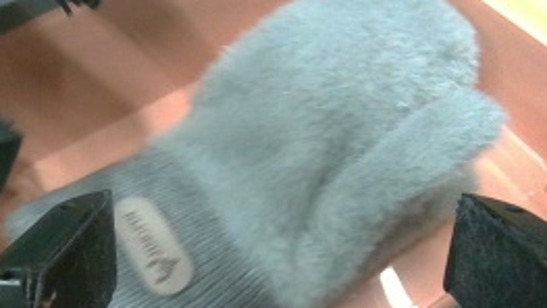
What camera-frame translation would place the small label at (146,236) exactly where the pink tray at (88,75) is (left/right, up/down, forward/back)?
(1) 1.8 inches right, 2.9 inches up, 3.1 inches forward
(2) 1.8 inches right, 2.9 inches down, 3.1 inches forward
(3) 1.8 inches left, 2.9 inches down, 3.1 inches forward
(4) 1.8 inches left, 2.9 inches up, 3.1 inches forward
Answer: 4
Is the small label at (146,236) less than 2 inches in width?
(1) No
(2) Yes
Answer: 2
